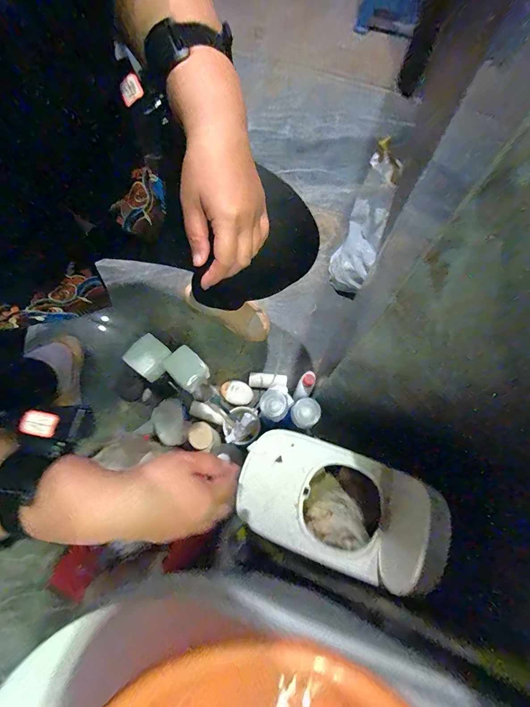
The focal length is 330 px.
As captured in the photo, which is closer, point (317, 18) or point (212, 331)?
point (212, 331)

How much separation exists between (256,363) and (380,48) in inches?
40.62

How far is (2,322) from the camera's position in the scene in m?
0.390

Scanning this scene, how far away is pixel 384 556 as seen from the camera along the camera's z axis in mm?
472

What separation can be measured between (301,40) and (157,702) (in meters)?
1.627

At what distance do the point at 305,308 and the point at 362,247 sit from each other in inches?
8.36

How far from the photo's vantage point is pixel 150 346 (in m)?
0.670

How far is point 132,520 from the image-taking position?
28.2 cm

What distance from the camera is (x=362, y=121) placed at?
1.078 meters

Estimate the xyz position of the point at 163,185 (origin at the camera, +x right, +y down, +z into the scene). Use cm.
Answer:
(-12.6, -21.0, 41.4)

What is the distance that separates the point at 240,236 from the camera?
0.301 m

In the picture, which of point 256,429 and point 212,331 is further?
point 212,331

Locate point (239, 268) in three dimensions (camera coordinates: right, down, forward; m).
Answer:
(-0.025, -0.084, 0.329)

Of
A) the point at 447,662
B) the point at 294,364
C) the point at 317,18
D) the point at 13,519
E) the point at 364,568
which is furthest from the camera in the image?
the point at 317,18

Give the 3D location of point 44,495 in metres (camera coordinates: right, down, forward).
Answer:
(-0.172, 0.111, 0.260)

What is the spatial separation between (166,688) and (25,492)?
25.0 centimetres

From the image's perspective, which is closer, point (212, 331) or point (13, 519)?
point (13, 519)

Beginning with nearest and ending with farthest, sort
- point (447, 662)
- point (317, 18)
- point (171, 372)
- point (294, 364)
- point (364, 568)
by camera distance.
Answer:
1. point (447, 662)
2. point (364, 568)
3. point (171, 372)
4. point (294, 364)
5. point (317, 18)

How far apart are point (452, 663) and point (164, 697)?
323mm

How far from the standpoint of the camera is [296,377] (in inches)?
33.79

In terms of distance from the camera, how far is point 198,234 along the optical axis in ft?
1.006

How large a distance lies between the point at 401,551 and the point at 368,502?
12.9cm

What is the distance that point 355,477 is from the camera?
2.012 feet
